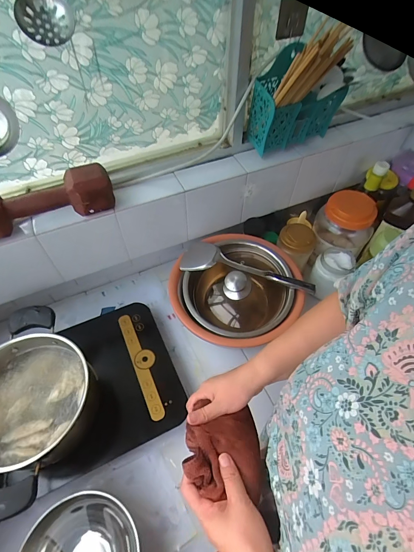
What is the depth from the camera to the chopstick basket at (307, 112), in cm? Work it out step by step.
Opposite edges: (301, 42), (261, 156)
True size across the view ≈ 25.5 cm
Size in pixels = sqrt((301 - 261)^2 + (156 - 42)^2) = 121 px
Focal length ≈ 300 px
Distance = focal length * true size / size in pixels = 300 * 25.5 / 121 = 63.2 cm
